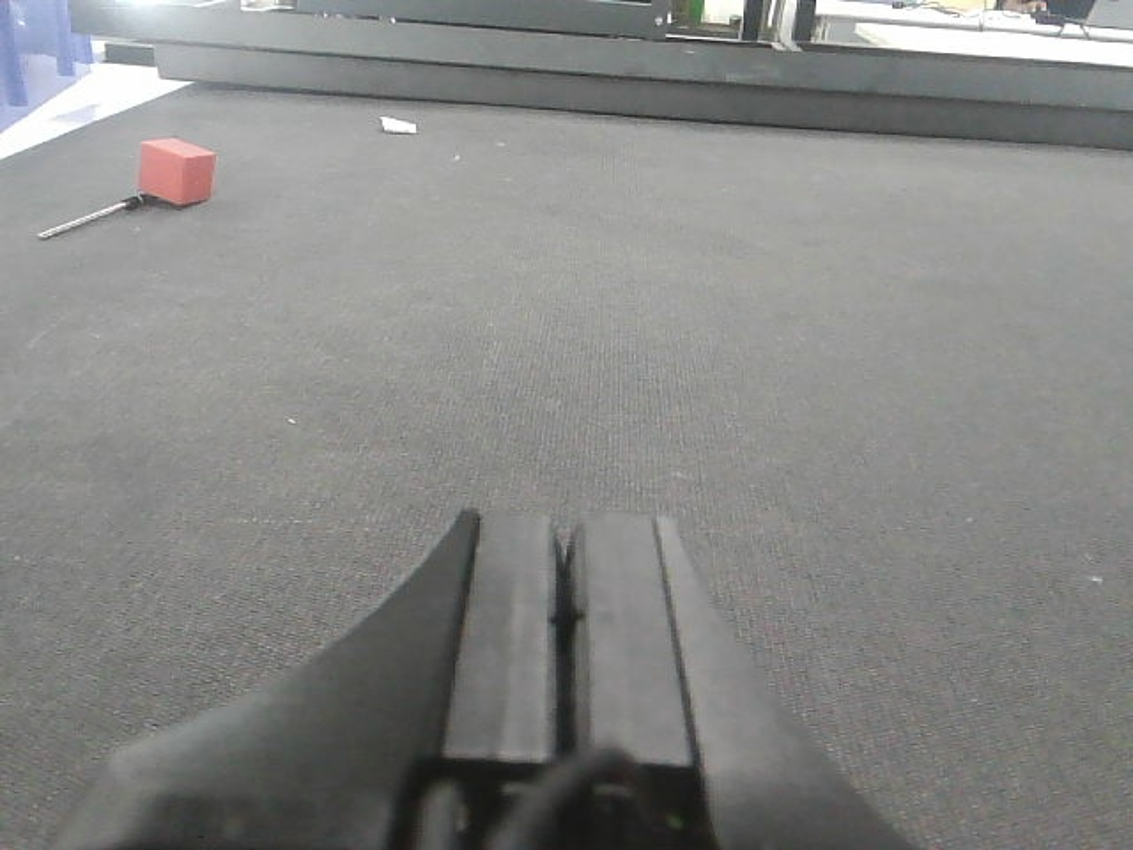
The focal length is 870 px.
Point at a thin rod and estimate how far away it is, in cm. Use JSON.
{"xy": [80, 222], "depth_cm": 55.3}
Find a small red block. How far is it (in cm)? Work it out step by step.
Pixel: (177, 169)
Opposite edges: (139, 169), (213, 177)
Apparent size = √((213 − 139)² + (177 − 169)²) = 74 px
Physical size ≈ 4.8 cm
Depth = focal length × physical size ÷ apparent size = 870 × 4.8 ÷ 74 = 56.4 cm
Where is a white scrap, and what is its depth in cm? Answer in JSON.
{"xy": [397, 124], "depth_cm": 87.4}
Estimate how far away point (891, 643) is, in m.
0.28
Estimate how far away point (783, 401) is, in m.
0.42
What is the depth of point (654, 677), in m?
0.08
